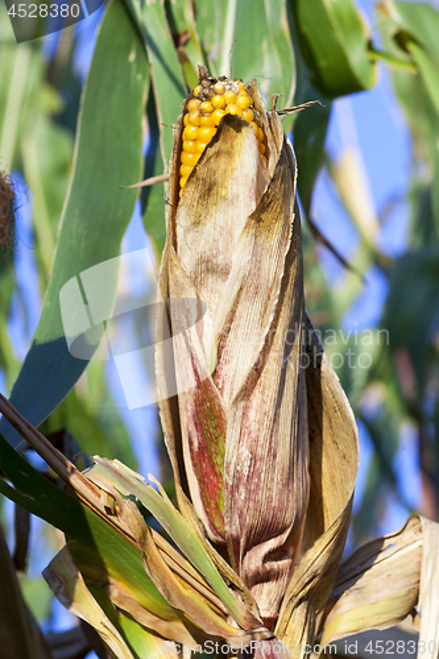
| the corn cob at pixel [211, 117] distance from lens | 314 mm |
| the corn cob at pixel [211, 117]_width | 48 mm |
